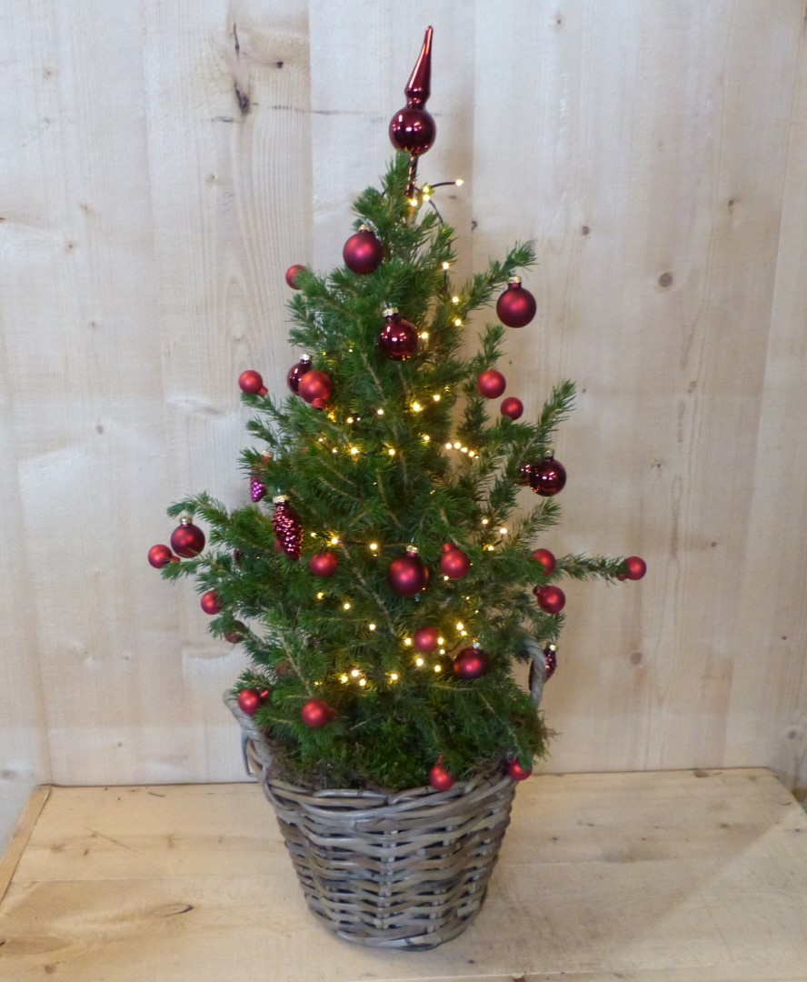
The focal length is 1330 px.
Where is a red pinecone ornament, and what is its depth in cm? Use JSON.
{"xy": [286, 527], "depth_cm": 124.4}
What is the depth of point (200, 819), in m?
1.580
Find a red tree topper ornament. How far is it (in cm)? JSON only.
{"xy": [414, 112], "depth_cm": 126.9}
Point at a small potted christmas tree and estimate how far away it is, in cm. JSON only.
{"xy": [390, 572], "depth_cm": 126.1}
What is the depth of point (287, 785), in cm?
129.9
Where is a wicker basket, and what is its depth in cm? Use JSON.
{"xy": [388, 850], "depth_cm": 129.5}
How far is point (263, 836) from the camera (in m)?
1.550
